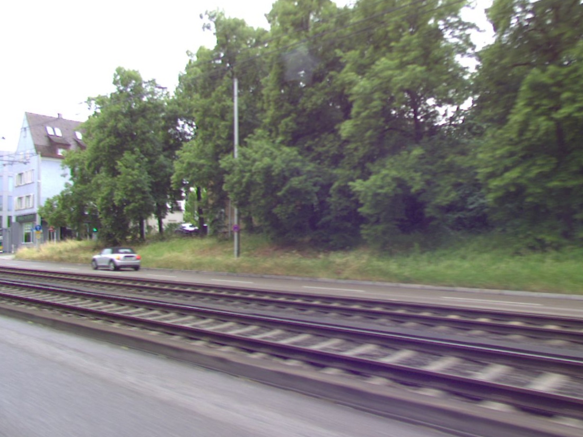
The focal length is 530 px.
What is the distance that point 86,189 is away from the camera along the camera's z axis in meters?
47.4

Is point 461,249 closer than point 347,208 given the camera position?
Yes

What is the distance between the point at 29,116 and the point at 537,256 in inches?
2732

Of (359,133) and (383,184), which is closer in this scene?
(383,184)

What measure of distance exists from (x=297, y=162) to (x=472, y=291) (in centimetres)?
1243

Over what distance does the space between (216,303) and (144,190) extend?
98.1 feet

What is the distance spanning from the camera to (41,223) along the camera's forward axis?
5524 centimetres

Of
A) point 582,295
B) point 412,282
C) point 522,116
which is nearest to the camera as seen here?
point 582,295

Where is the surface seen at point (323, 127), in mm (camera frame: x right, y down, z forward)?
(1795, -4831, 28844)

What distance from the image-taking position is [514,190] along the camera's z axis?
756 inches

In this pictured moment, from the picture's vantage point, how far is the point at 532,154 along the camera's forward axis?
1936cm

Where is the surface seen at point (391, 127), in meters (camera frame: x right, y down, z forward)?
(4.98, -4.41, 26.01)

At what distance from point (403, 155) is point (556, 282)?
8.79 m

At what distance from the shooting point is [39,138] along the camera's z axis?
7071 centimetres

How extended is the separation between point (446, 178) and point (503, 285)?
647 cm

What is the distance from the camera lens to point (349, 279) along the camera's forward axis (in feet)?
74.3

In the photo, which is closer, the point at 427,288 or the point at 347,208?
the point at 427,288

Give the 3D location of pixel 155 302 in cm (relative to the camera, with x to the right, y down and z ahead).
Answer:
(-344, 208, 1384)

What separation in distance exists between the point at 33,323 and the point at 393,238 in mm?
17223

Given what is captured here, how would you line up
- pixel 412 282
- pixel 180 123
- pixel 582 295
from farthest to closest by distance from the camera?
pixel 180 123, pixel 412 282, pixel 582 295

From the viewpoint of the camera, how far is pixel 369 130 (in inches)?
1039

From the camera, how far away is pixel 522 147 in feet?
64.2

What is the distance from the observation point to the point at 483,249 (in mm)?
21749
